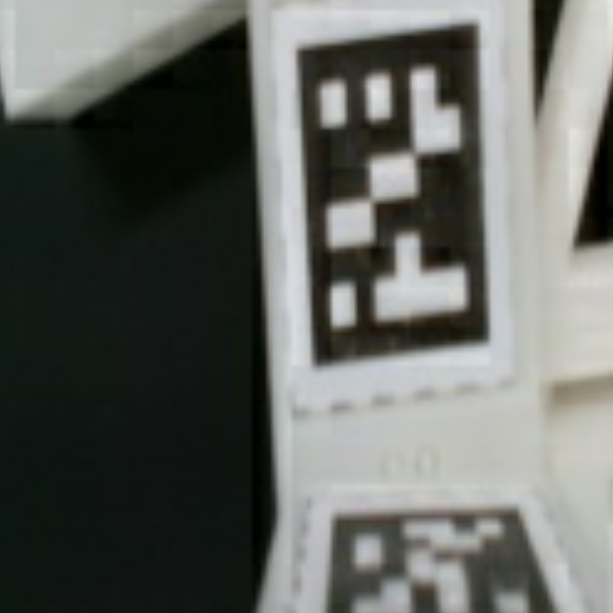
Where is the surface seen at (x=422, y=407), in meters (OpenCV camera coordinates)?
(0.015, 0.008, 0.102)

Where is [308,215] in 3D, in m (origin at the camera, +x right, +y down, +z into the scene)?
(0.000, -0.007, 0.103)

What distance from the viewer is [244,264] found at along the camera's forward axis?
0.190 meters

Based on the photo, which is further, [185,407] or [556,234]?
[185,407]

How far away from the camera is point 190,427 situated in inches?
7.68

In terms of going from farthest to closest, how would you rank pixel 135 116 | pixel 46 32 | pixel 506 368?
pixel 135 116 > pixel 46 32 > pixel 506 368

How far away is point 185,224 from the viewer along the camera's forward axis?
0.626 feet

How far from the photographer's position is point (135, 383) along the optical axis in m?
0.195

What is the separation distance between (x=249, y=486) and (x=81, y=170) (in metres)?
0.058

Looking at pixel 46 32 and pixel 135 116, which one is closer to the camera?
pixel 46 32

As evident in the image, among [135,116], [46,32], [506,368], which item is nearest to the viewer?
[506,368]

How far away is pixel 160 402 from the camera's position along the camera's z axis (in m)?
0.195

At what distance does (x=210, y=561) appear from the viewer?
0.197 metres

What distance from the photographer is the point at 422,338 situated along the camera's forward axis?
0.102 m

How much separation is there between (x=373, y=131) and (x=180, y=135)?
9.6cm

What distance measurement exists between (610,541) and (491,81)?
37 millimetres

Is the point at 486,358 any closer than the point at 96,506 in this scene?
Yes

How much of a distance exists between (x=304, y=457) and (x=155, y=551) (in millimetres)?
104

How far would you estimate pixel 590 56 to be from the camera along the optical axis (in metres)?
0.112

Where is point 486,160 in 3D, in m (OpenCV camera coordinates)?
(0.024, -0.011, 0.100)

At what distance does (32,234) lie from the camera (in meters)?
0.194

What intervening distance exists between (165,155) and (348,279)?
0.097 metres

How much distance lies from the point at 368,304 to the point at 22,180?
11.9 cm
